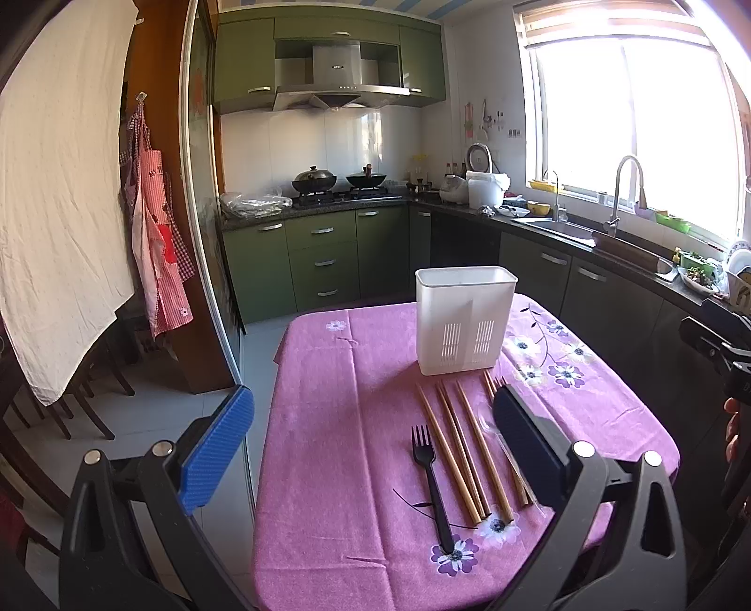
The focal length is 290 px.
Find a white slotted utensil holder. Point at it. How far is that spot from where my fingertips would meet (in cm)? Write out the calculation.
Where the fingertips would meet: pixel (371, 383), depth ~ 13.1 cm
White slotted utensil holder: pixel (465, 320), depth ~ 39.7 cm
Ahead = object depth - fingertip depth = 39.7 - 13.1 = 26.6 cm
Right of the fingertips ~ 13.3 cm
Down from the fingertips ~ -1.7 cm
Distance = sqrt(ahead**2 + right**2 + down**2) = sqrt(26.6**2 + 13.3**2 + (-1.7)**2) = 29.8 cm
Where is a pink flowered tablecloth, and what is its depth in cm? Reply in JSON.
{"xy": [338, 423], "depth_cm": 36.9}
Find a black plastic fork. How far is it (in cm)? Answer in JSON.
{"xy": [434, 489], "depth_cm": 26.8}
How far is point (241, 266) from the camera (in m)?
1.717
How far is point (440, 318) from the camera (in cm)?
39.3
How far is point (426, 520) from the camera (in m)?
0.238
